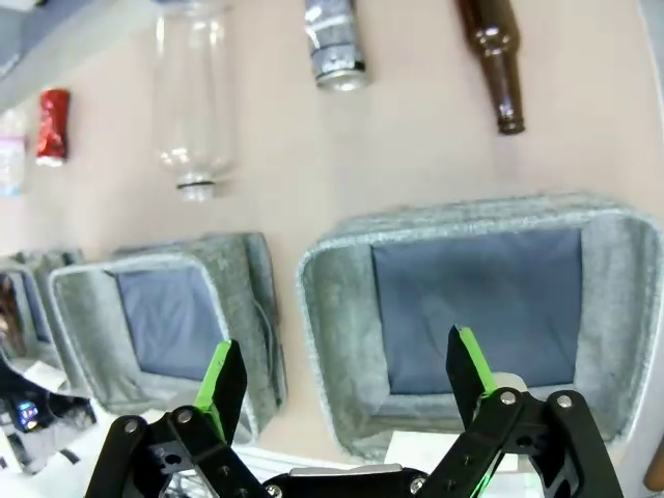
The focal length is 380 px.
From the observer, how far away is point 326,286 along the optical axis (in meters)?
0.336

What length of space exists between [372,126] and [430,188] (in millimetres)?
83

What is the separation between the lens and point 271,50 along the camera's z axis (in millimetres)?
373

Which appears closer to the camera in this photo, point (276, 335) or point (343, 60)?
point (343, 60)

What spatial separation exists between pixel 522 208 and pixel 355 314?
18.3 cm

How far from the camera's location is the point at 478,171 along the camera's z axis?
0.332 metres

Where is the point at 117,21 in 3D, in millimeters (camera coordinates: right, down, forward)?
(-1129, -1237, 1487)

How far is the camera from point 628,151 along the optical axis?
28.0cm

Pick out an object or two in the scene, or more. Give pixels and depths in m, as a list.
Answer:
- basket [334, 343]: 0.354 m
- black can [334, 43]: 0.306 m

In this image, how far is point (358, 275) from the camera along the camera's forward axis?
0.359m

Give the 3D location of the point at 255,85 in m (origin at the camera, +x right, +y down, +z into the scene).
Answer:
(-0.085, -0.189, 0.385)

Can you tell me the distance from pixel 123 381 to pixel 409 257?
45.3 cm

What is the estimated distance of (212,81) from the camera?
400 millimetres

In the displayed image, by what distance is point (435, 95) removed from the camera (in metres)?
0.332

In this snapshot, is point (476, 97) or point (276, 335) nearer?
point (476, 97)

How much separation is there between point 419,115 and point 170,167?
303 millimetres

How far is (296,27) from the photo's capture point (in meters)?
0.360
